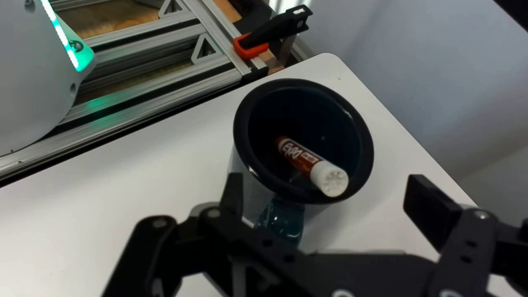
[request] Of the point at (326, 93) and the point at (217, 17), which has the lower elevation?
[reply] the point at (217, 17)
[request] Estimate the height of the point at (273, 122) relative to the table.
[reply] 2 inches
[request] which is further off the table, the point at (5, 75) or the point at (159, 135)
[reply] the point at (5, 75)
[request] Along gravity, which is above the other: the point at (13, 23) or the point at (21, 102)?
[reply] the point at (13, 23)
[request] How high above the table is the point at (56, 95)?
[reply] 1 inch
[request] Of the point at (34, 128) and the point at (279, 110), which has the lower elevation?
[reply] the point at (34, 128)
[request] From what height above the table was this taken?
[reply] 10 inches
